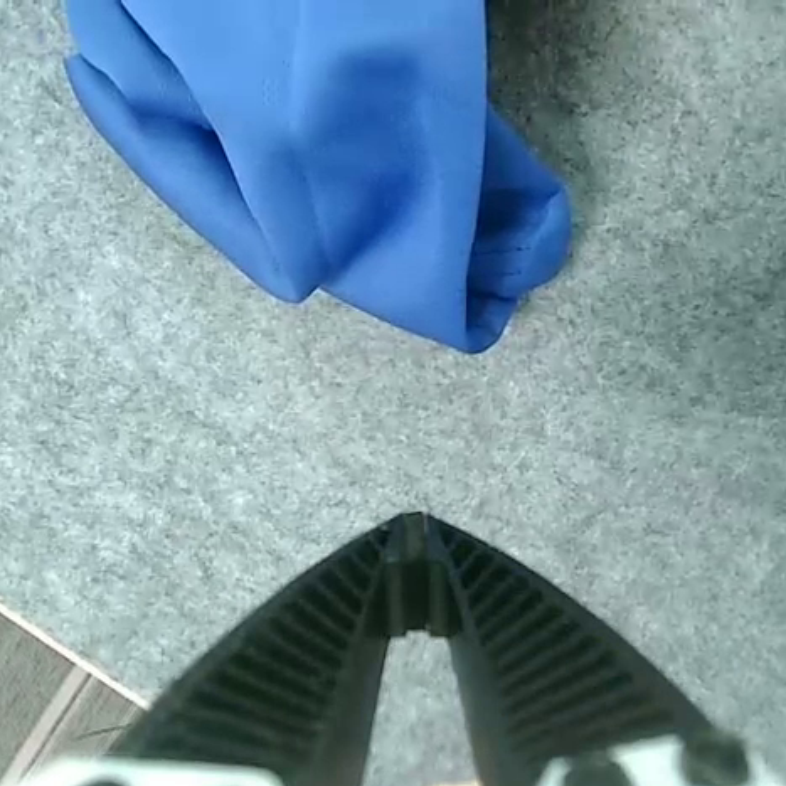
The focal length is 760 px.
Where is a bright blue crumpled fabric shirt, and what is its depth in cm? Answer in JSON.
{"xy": [339, 152], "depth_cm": 16.9}
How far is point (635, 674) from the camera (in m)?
0.09
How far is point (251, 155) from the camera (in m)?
0.18
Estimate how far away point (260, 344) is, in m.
0.24
